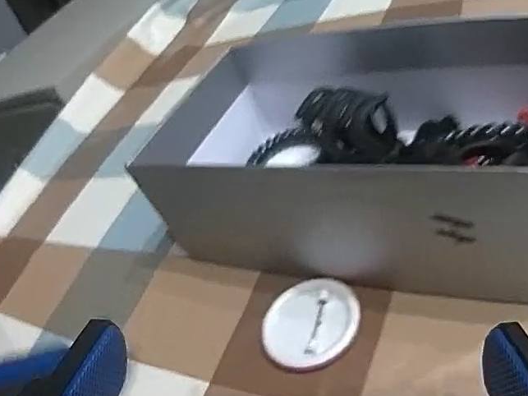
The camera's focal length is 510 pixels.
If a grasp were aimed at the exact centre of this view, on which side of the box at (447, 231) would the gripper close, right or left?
left
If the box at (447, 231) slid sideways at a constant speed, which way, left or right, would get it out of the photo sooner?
right
